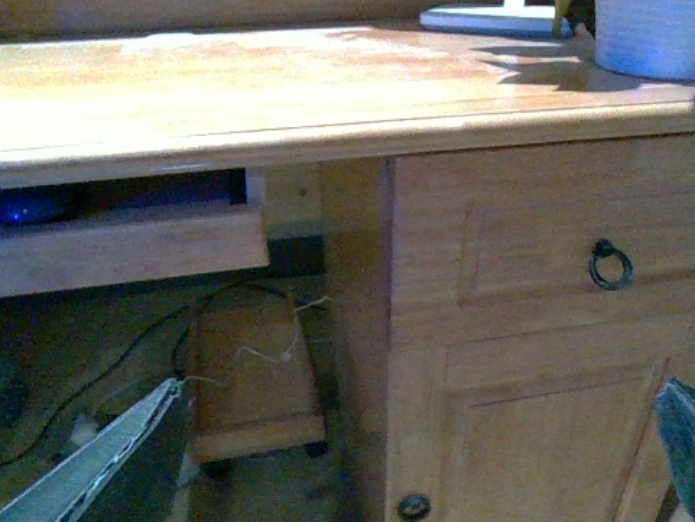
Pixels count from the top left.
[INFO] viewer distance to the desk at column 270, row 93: 51 centimeters
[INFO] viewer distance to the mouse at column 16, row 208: 40 centimeters
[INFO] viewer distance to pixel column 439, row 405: 59 centimeters
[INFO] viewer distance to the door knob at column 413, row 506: 67 centimeters
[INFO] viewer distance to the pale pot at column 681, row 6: 48 centimeters
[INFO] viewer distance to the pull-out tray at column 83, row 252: 40 centimeters
